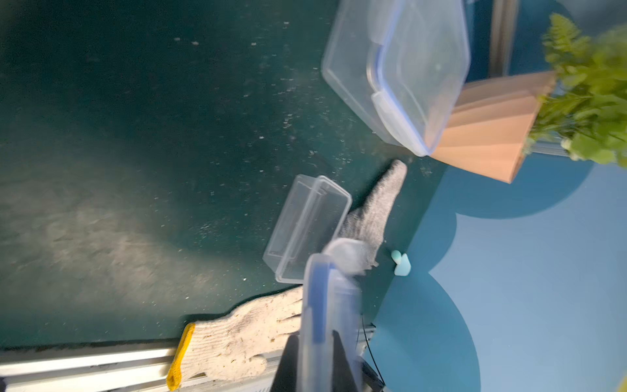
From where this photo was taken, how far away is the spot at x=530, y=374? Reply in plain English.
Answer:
54.0 cm from the camera.
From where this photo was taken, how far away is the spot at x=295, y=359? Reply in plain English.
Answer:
7.5 cm from the camera.
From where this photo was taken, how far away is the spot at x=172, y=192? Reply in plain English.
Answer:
20.0 cm from the camera.
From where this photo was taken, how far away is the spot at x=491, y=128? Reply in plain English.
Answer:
41.1 cm from the camera.
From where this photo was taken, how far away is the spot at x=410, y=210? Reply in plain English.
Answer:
64.4 cm from the camera.
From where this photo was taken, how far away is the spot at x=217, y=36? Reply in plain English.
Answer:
18.4 cm from the camera.
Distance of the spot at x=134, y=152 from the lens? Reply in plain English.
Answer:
It's about 17.2 cm away.
